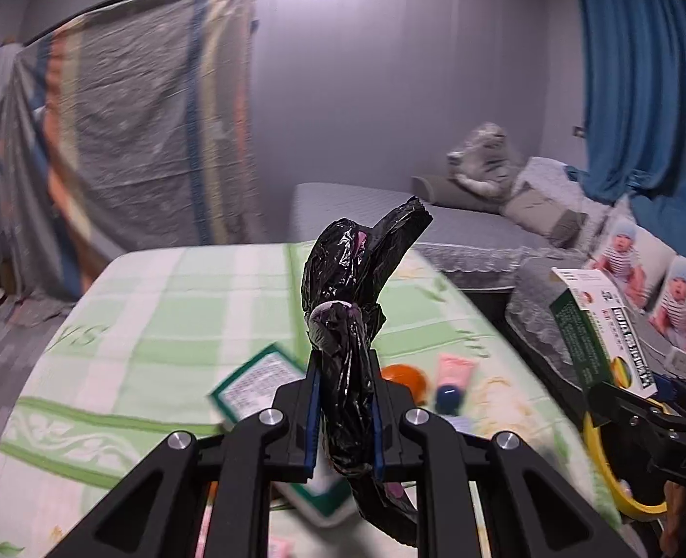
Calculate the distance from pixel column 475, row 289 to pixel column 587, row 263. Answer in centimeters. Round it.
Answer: 65 cm
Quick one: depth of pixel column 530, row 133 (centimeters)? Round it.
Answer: 187 cm
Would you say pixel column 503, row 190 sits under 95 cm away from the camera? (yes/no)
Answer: no
